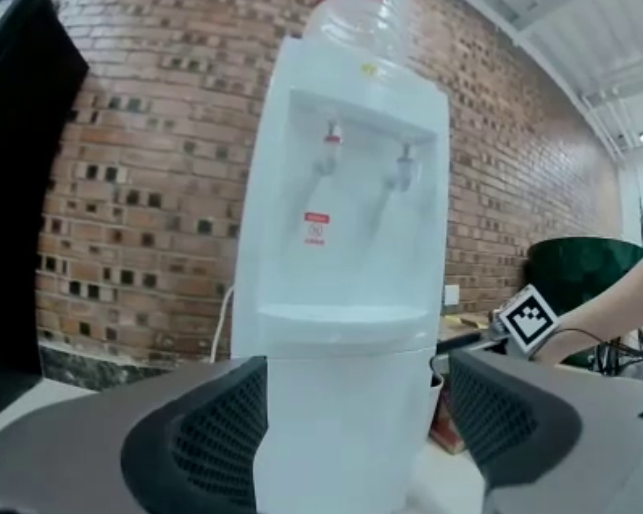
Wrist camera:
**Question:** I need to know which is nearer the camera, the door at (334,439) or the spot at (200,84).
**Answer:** The door at (334,439), it seems.

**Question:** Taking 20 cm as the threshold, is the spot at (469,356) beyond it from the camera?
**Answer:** no

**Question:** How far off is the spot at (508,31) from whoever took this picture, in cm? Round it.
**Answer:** 115 cm.

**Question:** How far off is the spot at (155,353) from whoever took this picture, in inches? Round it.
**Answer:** Looks like 28 in.

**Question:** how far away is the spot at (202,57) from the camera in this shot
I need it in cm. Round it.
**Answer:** Estimated at 68 cm.

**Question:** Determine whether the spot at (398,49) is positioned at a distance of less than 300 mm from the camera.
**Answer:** no

